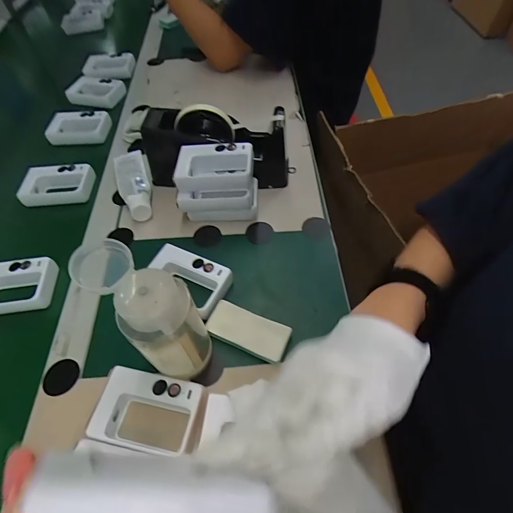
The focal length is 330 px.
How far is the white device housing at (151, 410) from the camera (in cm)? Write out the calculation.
Edges: (98, 400), (193, 425)
Physical size ≈ 9.4 cm
Apparent size = √((193 − 98)² + (425 − 400)²) = 98 px
Distance from the camera = focal length × physical size ÷ apparent size = 330 × 9.4 ÷ 98 = 31.7 cm
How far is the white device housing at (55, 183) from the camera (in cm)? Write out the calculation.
Edges: (18, 188), (94, 183)
Physical size ≈ 11.7 cm
Apparent size = √((94 − 18)² + (188 − 183)²) = 76 px
Distance from the camera = focal length × physical size ÷ apparent size = 330 × 11.7 ÷ 76 = 50.8 cm
